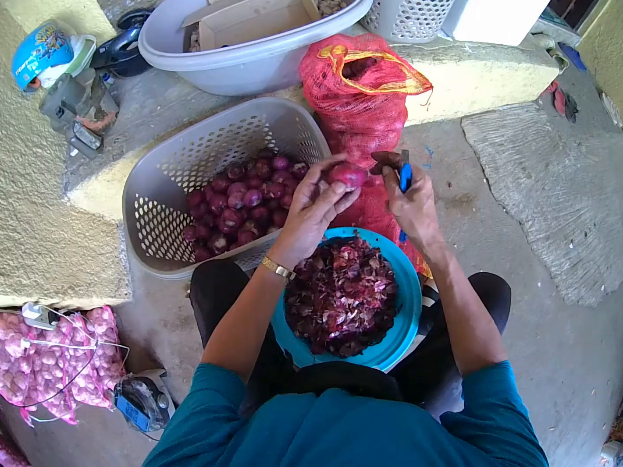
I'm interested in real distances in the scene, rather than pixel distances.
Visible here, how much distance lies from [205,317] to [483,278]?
45.1 centimetres

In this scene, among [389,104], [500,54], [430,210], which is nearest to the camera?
[430,210]

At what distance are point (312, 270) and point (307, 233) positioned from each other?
36.8 cm

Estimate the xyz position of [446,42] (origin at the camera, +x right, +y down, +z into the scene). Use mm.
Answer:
(430, -622, 633)

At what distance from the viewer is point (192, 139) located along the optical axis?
559 millimetres

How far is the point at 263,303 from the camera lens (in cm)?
35.9

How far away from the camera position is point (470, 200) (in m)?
0.883

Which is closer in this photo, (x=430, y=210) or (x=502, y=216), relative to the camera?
(x=430, y=210)

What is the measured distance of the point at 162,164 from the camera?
0.574 metres

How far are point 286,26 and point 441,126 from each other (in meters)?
0.730

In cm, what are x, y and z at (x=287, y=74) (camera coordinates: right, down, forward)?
(-5.4, -35.1, 52.2)

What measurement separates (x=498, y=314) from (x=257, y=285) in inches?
14.42

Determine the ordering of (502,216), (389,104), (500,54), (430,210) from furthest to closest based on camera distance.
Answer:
(502,216), (500,54), (389,104), (430,210)

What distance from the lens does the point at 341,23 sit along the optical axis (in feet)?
1.313

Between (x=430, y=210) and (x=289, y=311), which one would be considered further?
(x=289, y=311)

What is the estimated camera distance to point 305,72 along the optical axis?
419 mm

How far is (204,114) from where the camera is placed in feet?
1.970

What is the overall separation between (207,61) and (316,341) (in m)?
0.723

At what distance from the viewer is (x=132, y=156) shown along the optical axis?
60.1cm

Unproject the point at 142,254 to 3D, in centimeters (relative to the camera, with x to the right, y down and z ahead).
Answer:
(-35.5, 4.2, 48.8)

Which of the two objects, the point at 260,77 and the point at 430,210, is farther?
the point at 260,77

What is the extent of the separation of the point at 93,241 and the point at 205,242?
1.511ft

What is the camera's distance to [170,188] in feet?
2.131
